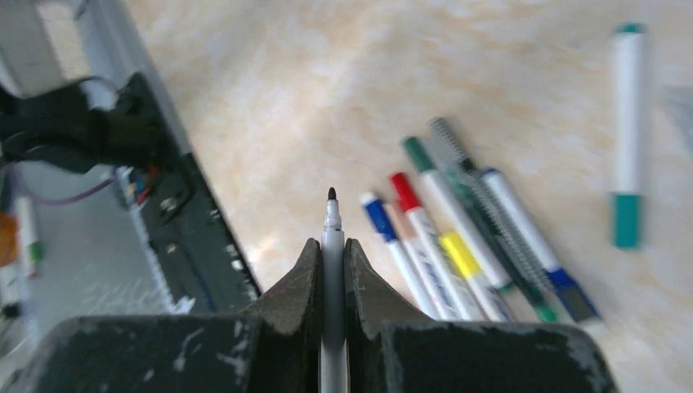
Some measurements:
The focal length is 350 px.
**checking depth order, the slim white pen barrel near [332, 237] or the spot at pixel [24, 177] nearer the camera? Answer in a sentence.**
Between the spot at pixel [24, 177] and the slim white pen barrel near [332, 237], the nearer to the camera turns out to be the slim white pen barrel near [332, 237].

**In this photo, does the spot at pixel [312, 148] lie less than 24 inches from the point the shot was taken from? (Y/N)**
Y

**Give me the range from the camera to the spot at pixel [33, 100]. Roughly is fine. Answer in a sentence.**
The range from the camera to the spot at pixel [33, 100] is 12 inches.

